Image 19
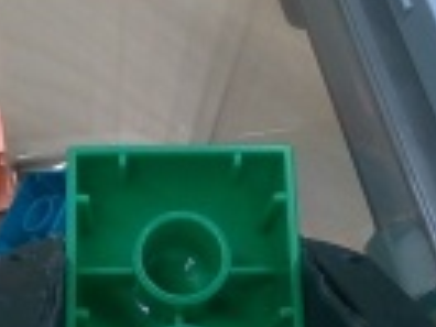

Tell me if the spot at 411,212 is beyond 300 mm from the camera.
no
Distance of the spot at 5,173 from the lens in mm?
Estimated at 235 mm.
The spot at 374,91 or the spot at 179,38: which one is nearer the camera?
The spot at 374,91 is closest.
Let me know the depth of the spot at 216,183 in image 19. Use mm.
Close to 99 mm.
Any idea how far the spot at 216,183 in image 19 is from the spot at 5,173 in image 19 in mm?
My estimate is 153 mm.
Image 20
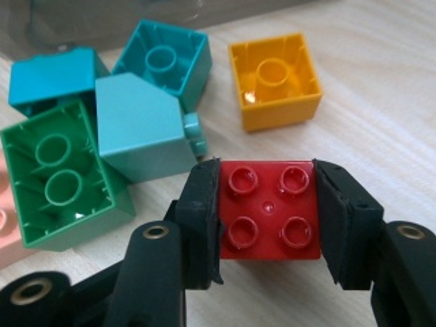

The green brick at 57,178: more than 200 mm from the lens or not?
no
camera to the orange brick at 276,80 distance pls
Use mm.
About 123 mm.
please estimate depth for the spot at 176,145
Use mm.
Roughly 104 mm from the viewpoint.
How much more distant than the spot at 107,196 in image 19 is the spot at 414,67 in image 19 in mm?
Something like 46 mm.
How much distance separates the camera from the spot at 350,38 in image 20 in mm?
Estimated at 145 mm.
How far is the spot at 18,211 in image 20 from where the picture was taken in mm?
Maybe 104 mm.
